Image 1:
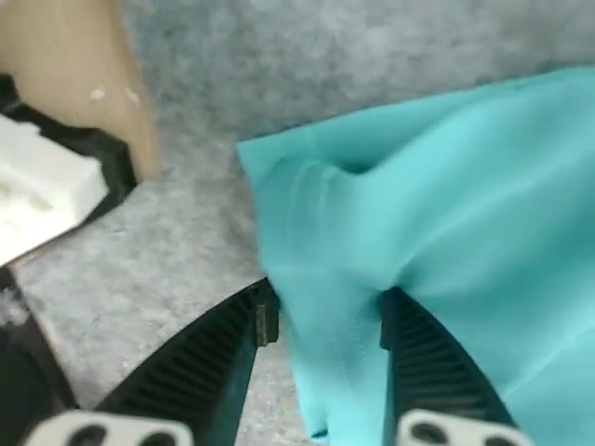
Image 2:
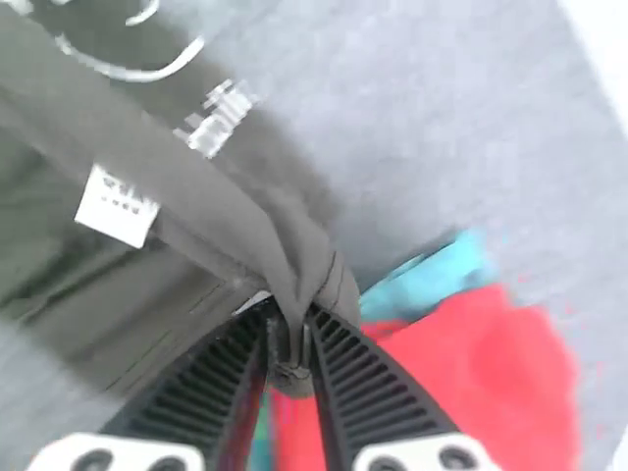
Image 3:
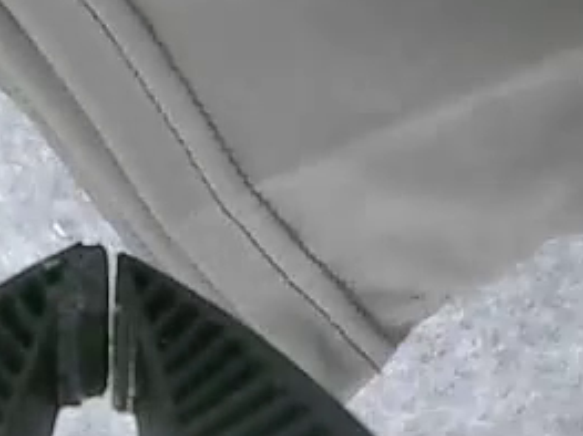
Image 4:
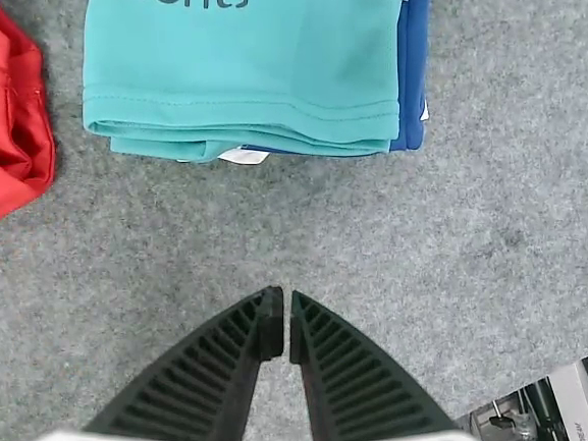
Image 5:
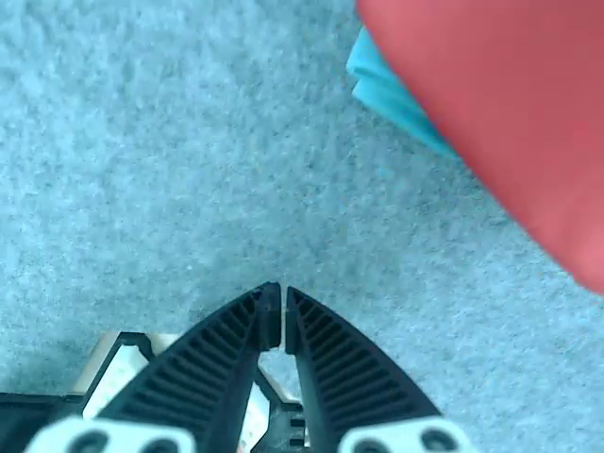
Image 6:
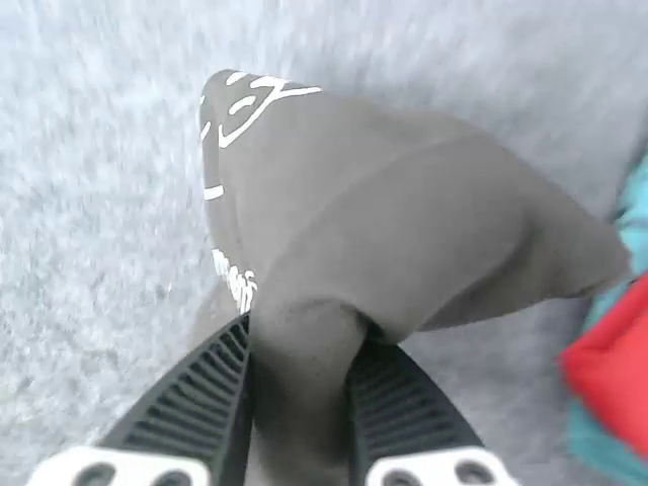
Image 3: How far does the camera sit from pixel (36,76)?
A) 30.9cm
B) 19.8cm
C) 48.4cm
B) 19.8cm
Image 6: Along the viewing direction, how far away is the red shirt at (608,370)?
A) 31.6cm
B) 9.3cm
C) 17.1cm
C) 17.1cm
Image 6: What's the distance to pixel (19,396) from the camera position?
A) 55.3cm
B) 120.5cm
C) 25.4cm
C) 25.4cm
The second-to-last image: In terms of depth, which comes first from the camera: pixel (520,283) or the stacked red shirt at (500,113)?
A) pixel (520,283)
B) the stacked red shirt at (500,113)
B) the stacked red shirt at (500,113)
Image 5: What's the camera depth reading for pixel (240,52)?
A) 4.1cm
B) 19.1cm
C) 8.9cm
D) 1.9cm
B) 19.1cm
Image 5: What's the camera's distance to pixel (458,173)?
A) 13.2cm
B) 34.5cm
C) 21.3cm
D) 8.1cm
C) 21.3cm
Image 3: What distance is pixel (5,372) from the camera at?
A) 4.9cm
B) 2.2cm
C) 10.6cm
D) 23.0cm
C) 10.6cm
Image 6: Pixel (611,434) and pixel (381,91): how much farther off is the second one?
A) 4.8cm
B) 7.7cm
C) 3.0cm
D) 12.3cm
B) 7.7cm
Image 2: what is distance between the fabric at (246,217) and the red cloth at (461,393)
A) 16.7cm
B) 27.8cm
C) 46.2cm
A) 16.7cm
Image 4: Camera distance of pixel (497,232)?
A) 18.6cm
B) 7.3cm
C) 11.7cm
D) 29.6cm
D) 29.6cm
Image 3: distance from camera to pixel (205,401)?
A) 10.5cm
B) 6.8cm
A) 10.5cm
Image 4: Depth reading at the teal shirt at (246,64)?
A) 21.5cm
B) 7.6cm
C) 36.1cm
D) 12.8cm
A) 21.5cm
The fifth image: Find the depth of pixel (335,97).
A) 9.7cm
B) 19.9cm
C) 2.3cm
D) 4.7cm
B) 19.9cm
